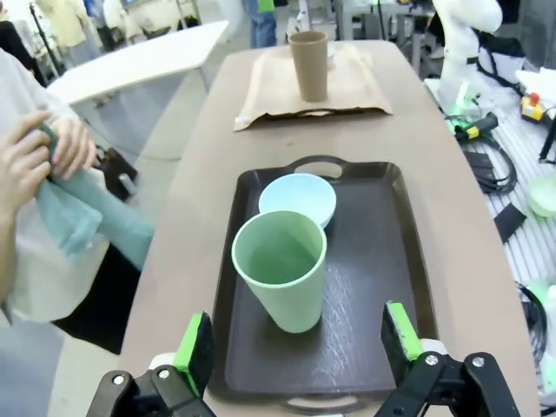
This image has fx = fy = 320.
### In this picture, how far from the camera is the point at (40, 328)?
1357 millimetres

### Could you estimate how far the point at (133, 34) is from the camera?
3103 millimetres

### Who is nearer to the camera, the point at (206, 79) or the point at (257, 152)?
The point at (257, 152)

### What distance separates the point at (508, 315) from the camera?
346 millimetres

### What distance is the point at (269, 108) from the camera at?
708 millimetres

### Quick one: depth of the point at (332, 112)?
677 millimetres

